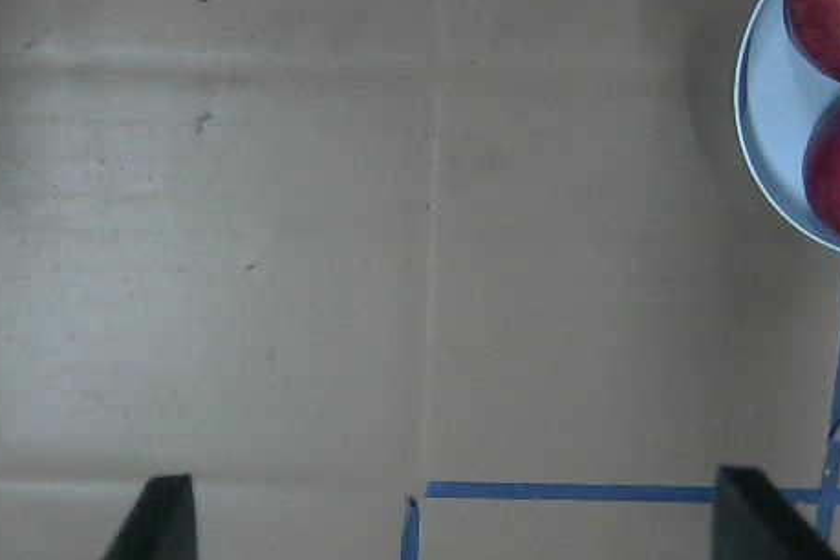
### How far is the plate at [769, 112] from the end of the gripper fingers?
34.5 centimeters

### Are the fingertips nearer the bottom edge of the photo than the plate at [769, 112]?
yes

